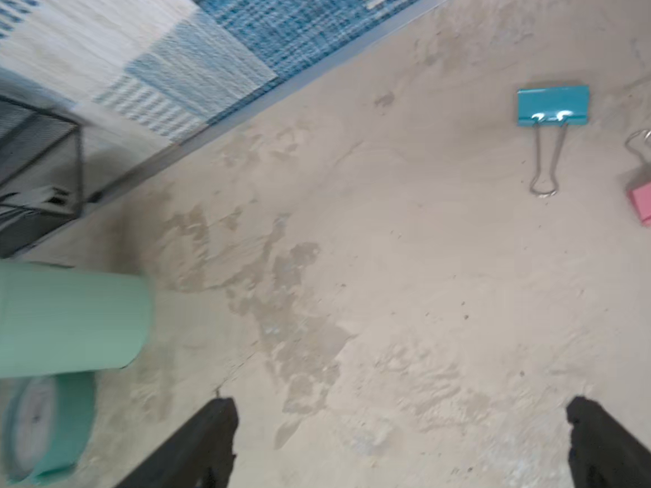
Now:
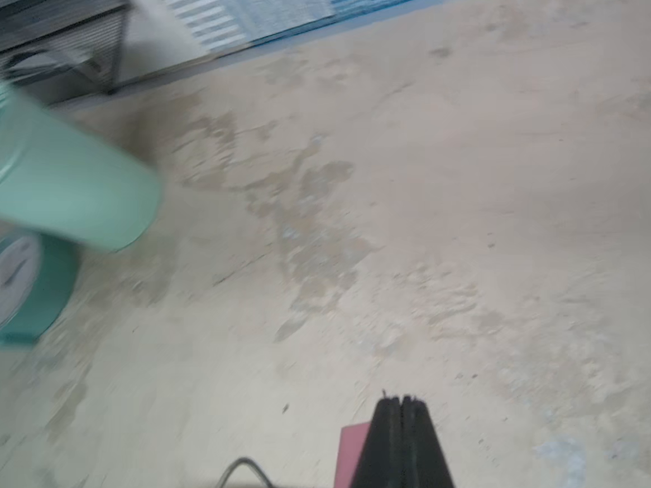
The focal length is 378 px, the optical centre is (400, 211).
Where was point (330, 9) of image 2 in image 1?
[272, 72]
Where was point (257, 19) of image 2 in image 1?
[205, 101]
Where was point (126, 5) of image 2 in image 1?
[78, 125]
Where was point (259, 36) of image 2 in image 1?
[213, 115]
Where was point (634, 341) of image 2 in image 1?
[634, 412]
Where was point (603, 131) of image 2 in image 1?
[566, 163]
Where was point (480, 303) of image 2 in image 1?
[464, 385]
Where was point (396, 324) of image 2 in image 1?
[384, 417]
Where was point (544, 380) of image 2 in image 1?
[542, 468]
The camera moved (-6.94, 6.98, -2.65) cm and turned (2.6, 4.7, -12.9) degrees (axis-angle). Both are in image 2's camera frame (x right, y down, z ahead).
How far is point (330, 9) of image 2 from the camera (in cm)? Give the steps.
In image 1: (272, 72)
Lens distortion: small, but non-square pixels can throw off triangulation
Depth by eye ≈ 49.6 cm
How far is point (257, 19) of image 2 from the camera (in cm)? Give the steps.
In image 1: (205, 101)
Lens distortion: small, but non-square pixels can throw off triangulation
Depth by eye ≈ 50.8 cm
